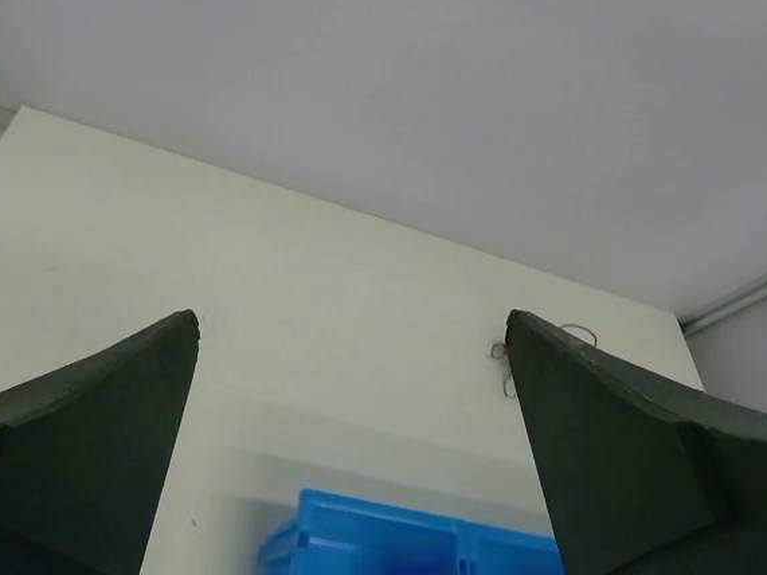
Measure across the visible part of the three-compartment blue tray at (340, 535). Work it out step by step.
Real span: about 21.9 cm
Edge pixels: (273, 532), (520, 532)
Apparent span = 520 - 273 = 247 px
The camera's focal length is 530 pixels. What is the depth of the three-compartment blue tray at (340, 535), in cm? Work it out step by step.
Distance = focal length * real span / apparent span = 530 * 21.9 / 247 = 47.0 cm
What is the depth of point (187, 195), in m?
0.653
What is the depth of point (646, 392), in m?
0.086
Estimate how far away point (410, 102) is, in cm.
61.7
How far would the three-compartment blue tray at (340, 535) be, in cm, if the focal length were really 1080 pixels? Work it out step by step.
Distance = focal length * real span / apparent span = 1080 * 21.9 / 247 = 95.8 cm
